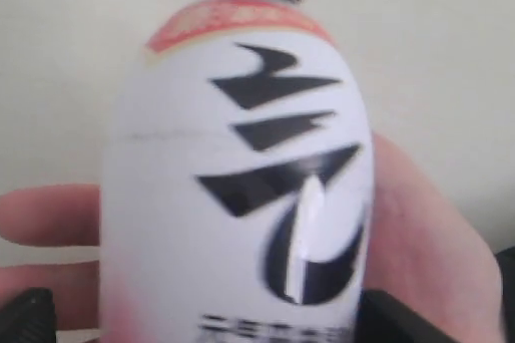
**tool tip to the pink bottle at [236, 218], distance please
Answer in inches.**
1.6 in

